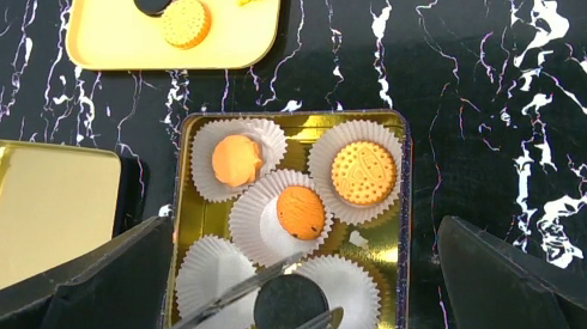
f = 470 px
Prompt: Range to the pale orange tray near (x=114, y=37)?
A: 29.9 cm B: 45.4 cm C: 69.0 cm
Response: B

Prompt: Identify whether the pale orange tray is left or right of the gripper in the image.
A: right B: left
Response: B

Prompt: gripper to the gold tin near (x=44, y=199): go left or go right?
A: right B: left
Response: B

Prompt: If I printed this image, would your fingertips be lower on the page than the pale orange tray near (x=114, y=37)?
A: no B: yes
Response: B

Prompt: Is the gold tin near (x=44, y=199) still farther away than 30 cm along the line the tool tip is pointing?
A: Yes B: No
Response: B

